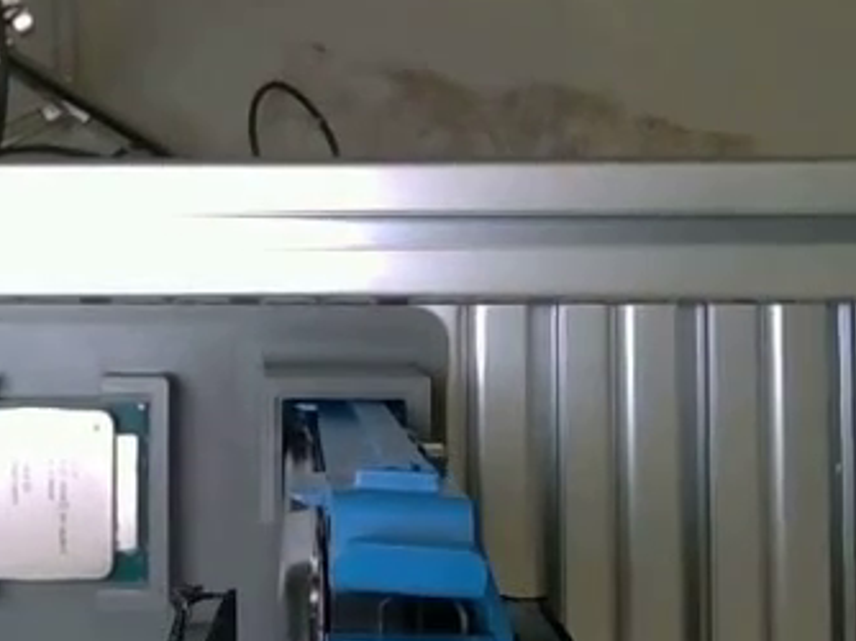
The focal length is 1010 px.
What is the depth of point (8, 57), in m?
0.733
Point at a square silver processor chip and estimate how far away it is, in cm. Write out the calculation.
Pixel: (37, 478)
Edges: (38, 408), (38, 580)
Apparent size = 580 - 408 = 172 px
Actual size ≈ 4.2 cm
Depth = focal length × actual size / apparent size = 1010 × 4.2 / 172 = 24.7 cm
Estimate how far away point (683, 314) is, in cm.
27.1
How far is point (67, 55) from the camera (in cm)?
109.4
